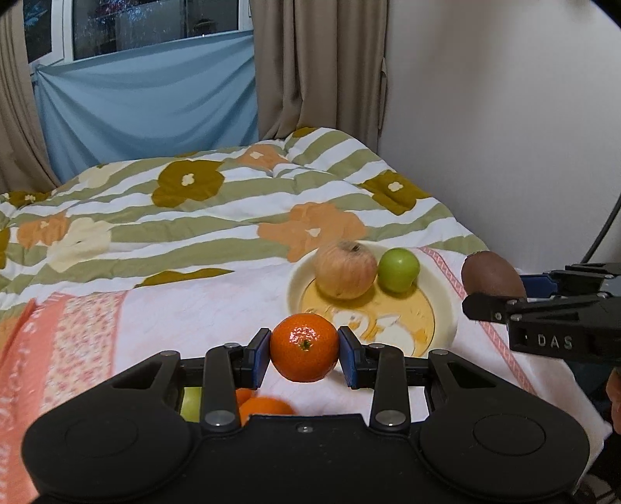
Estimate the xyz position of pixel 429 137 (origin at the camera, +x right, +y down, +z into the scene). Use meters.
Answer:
(0.527, -0.563, 1.060)

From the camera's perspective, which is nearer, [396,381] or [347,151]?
[396,381]

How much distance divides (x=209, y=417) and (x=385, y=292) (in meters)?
0.317

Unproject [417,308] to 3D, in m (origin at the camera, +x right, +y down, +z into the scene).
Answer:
(0.137, 0.048, 0.334)

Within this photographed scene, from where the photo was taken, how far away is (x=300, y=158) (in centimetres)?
110.7

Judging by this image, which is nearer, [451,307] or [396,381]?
[396,381]

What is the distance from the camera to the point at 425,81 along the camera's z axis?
94.3 centimetres

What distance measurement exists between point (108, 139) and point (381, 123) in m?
1.398

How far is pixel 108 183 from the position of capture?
90.2cm

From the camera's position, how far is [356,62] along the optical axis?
1103mm

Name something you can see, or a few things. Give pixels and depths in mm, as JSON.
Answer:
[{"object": "mandarin", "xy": [304, 347], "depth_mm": 130}]

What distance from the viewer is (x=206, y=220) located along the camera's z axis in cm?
75.7

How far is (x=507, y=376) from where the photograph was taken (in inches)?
10.43

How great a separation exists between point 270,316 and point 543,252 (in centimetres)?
88.3

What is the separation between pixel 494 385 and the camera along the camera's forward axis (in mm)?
70

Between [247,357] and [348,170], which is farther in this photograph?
[348,170]

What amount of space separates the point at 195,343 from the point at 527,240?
0.980 metres

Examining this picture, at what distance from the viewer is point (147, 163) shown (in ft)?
3.055
